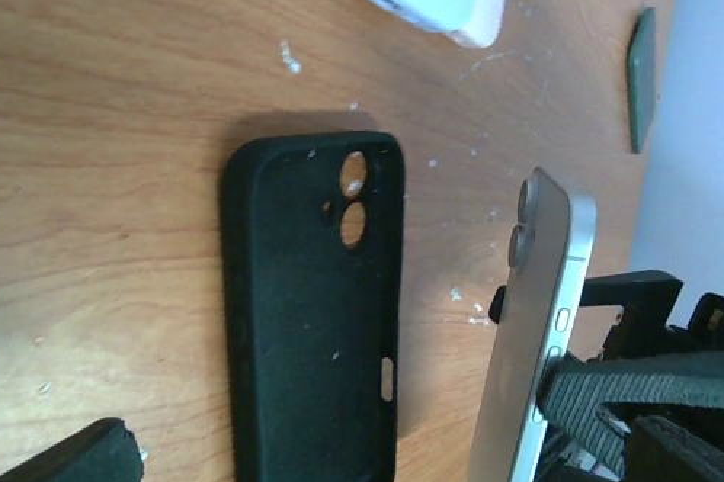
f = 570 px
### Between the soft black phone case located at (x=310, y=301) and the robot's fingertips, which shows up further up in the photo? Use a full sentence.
In the photo, the soft black phone case located at (x=310, y=301) appears further up.

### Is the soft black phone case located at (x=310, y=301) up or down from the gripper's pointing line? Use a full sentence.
To aim directly at the soft black phone case located at (x=310, y=301), the end effector must shift, in its own frame, down.

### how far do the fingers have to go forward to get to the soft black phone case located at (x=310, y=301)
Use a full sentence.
Along the gripper's pointing direction, the soft black phone case lies ahead of the fingertips by 8.6cm.

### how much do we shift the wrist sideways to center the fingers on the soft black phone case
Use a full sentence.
To be in line with the soft black phone case, the fingertips should slide 2.2cm left.

